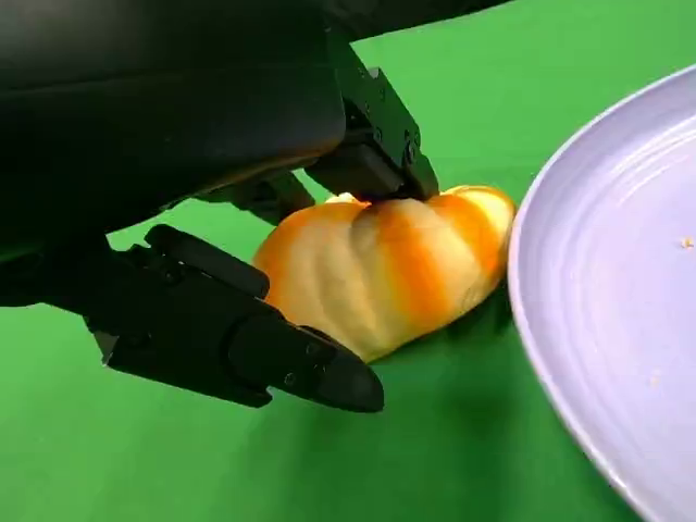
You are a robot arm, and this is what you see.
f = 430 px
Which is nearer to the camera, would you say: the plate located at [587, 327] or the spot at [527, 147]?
The plate located at [587, 327]
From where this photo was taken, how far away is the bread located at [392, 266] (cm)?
12.7 cm
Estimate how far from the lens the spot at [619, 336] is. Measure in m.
0.118 m
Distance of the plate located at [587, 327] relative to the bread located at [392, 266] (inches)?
2.3 in
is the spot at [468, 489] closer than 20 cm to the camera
Yes
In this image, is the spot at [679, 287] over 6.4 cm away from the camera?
Yes
